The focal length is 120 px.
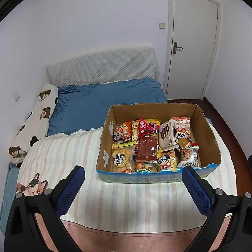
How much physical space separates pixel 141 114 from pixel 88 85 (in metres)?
1.332

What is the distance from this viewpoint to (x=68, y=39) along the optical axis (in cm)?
113.5

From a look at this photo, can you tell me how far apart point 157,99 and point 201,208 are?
1188mm

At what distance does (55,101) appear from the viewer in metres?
1.240

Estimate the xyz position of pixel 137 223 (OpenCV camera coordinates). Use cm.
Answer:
(2.8, 28.0, 25.4)

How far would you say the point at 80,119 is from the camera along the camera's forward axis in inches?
42.98

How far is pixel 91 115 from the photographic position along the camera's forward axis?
1.125 meters

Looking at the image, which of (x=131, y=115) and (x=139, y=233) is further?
(x=131, y=115)

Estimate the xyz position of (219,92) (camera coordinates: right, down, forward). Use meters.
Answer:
(1.556, -0.594, 1.481)

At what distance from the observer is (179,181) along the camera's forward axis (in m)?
0.318

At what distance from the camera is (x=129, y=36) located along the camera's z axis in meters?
1.225

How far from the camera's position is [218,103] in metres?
1.567

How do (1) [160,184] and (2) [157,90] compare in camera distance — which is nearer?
(1) [160,184]

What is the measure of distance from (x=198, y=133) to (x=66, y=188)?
17.58 inches

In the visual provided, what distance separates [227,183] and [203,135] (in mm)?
204

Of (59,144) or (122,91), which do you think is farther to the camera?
(122,91)

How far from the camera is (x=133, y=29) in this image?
115.3 cm
